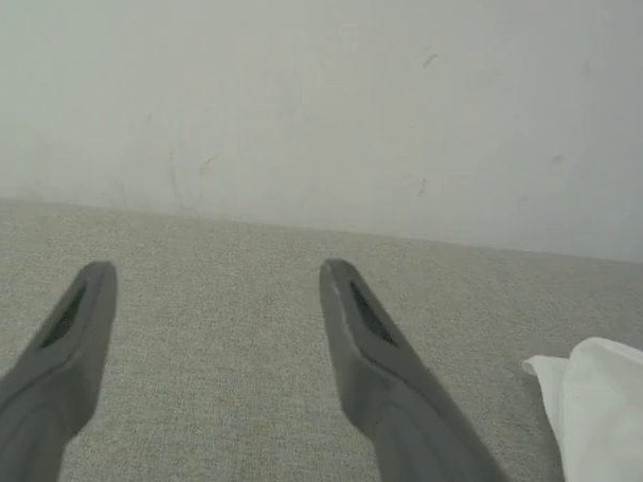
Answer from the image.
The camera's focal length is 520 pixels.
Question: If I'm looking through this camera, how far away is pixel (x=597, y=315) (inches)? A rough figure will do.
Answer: 14in

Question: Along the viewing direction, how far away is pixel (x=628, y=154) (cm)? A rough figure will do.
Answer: 56cm

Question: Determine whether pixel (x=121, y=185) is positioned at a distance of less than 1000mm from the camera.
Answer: Yes

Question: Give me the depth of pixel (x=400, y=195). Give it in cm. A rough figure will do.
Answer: 58cm

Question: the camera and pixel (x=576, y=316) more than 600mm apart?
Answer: No

